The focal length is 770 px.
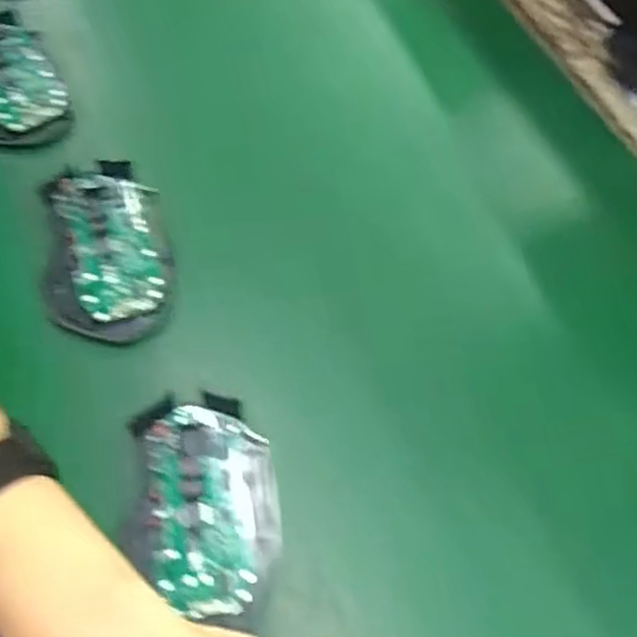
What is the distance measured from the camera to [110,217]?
44.6cm

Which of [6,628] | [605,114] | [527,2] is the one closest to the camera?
[6,628]

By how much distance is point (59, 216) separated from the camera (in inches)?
17.44

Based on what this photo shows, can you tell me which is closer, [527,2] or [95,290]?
[95,290]

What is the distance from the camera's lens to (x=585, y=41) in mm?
529

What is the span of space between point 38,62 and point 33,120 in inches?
2.04

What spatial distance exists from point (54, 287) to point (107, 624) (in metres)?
0.225

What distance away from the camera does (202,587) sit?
35.3 cm

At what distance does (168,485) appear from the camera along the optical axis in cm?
37.0

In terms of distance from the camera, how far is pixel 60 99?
0.503m

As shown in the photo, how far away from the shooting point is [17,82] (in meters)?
0.510

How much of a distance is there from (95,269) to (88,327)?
0.035 metres

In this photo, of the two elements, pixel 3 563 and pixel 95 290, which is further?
pixel 95 290

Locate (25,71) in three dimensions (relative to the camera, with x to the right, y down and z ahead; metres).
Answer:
(-0.202, -0.170, 0.516)

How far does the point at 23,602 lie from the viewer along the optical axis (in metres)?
0.267

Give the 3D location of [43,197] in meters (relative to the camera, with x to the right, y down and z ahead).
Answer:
(-0.166, -0.073, 0.456)

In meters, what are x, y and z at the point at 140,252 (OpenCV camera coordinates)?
(-0.103, -0.038, 0.439)

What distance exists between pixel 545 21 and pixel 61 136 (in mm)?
346

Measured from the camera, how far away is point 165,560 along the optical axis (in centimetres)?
35.7

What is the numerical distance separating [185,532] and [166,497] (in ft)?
0.061

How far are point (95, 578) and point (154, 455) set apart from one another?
102mm

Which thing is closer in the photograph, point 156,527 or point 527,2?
point 156,527

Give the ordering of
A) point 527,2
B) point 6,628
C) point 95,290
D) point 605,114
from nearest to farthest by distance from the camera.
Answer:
point 6,628 < point 95,290 < point 605,114 < point 527,2
